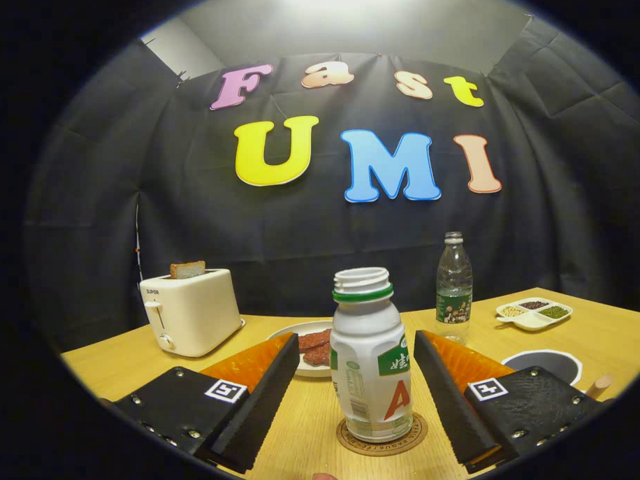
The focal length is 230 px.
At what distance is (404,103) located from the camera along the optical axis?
69.9 centimetres

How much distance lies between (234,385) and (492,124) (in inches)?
45.44

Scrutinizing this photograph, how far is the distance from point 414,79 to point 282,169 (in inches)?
29.44

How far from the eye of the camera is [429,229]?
0.67 m

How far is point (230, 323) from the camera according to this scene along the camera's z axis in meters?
0.43

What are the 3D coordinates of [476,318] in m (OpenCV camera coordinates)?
(0.327, 0.198, 0.381)

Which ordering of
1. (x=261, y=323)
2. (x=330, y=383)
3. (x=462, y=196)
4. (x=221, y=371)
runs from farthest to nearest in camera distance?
(x=462, y=196) → (x=261, y=323) → (x=330, y=383) → (x=221, y=371)

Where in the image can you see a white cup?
[545,363]

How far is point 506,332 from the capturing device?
274 mm

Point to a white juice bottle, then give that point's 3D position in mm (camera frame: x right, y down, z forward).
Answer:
(370, 362), at (24, 74, 103)

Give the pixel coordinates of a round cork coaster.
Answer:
(384, 448)

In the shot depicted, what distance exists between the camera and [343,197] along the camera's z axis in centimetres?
69.4

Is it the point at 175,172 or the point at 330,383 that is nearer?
the point at 330,383

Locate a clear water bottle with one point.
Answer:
(454, 287)

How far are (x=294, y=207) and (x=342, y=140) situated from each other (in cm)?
30.5

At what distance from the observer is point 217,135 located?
28.86 inches

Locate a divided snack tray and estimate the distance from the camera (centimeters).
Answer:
(534, 313), 28.1 centimeters

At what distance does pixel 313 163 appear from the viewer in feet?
2.32

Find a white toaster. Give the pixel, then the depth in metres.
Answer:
[189,309], 0.314 metres

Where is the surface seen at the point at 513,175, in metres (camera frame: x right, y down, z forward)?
(0.734, -0.308, 0.624)

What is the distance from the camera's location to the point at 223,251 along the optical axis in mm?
704

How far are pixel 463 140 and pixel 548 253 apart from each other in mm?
630

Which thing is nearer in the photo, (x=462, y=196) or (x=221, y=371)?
(x=221, y=371)
